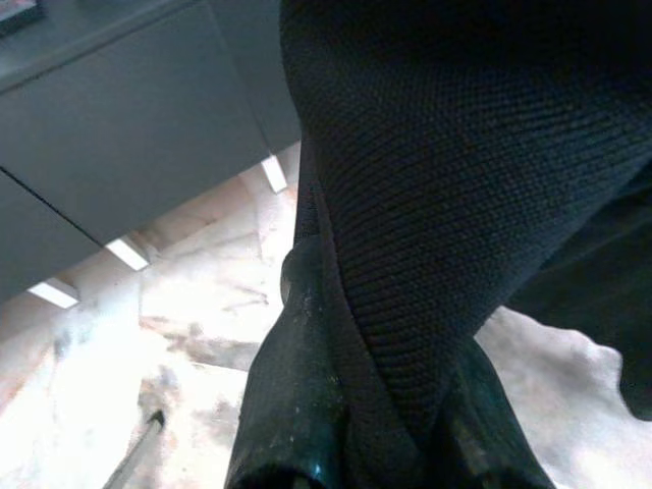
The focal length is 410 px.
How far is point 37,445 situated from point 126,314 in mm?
295

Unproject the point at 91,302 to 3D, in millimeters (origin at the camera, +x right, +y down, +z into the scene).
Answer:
(-566, 127, 959)

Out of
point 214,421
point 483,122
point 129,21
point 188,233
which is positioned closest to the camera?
point 483,122

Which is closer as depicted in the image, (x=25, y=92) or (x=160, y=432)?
(x=25, y=92)

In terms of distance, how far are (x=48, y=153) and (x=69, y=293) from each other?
48.4 centimetres

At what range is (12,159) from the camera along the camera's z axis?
555 mm

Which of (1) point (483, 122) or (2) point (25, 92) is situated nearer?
(1) point (483, 122)

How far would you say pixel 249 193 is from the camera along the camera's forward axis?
1.043 m

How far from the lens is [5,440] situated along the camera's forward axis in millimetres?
827

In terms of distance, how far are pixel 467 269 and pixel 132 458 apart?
778mm

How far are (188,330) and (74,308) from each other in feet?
1.022

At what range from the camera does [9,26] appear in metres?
0.518

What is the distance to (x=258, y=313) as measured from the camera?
0.872 metres

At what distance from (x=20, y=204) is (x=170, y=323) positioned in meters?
0.384

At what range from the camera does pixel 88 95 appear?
1.768 feet

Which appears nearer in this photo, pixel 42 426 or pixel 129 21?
pixel 129 21

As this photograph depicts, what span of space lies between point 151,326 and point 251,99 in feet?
1.792

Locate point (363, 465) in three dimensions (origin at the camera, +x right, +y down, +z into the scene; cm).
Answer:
(0.5, 3.0, 5.7)

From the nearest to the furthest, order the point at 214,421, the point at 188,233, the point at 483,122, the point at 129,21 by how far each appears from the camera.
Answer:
the point at 483,122 → the point at 129,21 → the point at 214,421 → the point at 188,233

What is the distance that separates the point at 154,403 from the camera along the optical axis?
812 mm

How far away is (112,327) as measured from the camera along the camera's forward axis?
0.915m

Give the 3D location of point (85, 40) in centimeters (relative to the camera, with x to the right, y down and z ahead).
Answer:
(-29.8, -25.3, 49.1)

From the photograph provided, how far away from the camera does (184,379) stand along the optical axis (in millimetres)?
827
